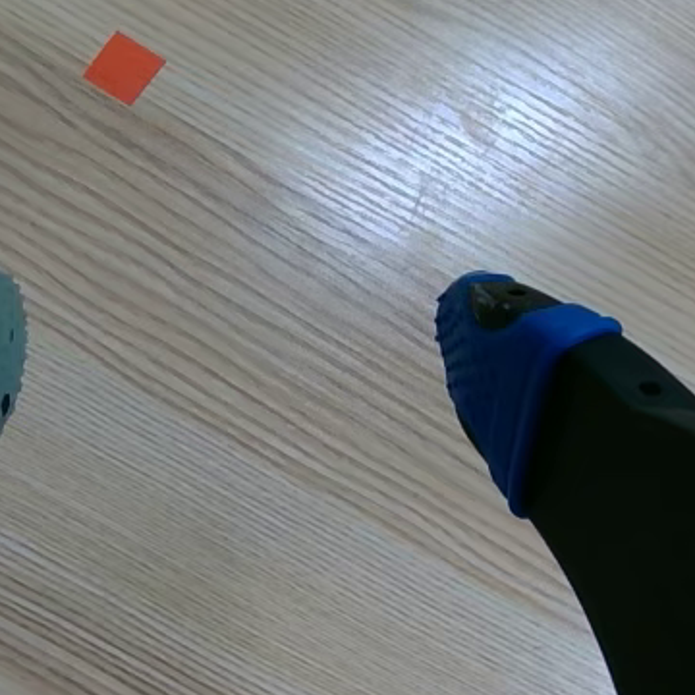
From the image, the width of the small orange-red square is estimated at 1.9 cm.
